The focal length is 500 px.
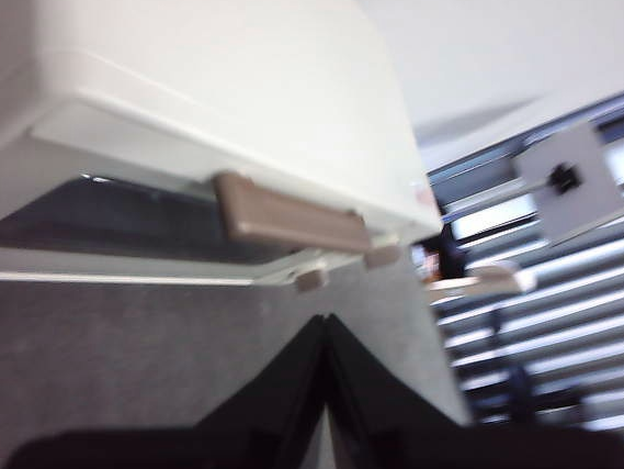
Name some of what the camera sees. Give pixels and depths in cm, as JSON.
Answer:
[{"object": "handle", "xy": [292, 214], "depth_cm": 24.3}]

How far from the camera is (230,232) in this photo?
202mm

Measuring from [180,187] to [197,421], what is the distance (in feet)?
0.84

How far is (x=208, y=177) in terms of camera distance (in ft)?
0.69

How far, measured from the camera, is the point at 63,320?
0.34m

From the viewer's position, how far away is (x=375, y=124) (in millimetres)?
379

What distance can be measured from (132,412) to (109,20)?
284 mm

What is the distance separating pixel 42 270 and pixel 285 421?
0.26 metres

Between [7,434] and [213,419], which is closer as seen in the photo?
[213,419]

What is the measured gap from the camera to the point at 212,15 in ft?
0.72

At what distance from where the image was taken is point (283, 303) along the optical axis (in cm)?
56.9

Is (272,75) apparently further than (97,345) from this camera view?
No

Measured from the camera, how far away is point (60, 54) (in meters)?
0.14

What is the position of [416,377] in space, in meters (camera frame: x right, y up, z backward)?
(0.166, -0.228, -0.794)

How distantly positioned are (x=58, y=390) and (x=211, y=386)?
13.7 centimetres

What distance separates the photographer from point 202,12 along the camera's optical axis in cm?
21.3

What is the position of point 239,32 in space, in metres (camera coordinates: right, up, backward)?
(-0.034, 0.096, -0.237)

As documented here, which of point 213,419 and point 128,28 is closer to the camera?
point 213,419
